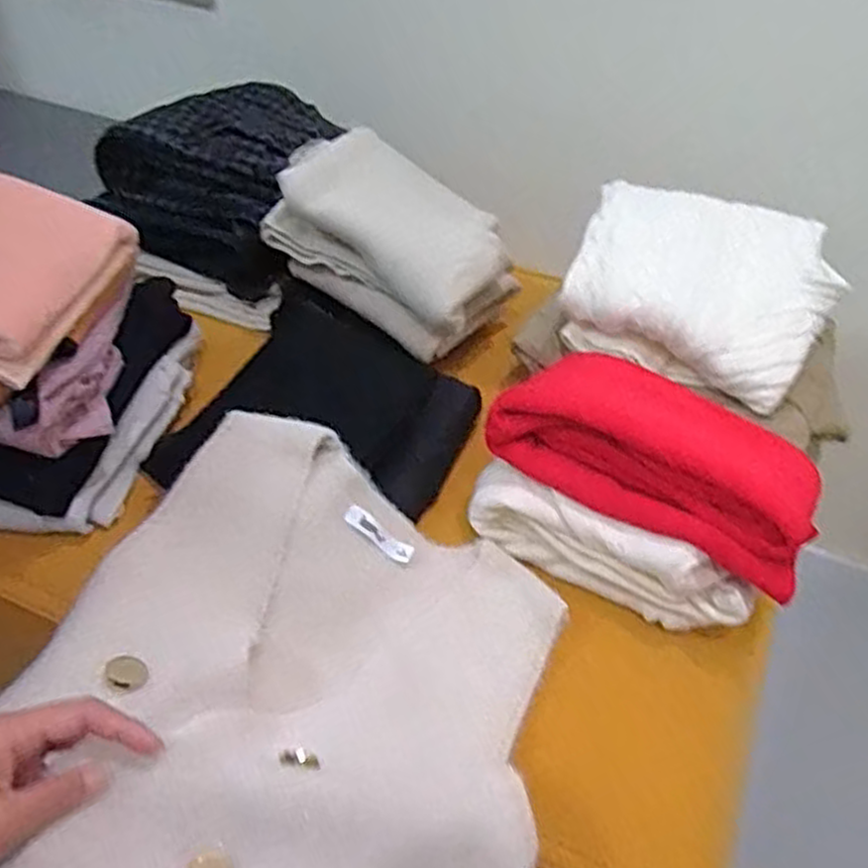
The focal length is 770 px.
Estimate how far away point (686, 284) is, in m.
0.71
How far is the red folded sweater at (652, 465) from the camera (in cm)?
60.9
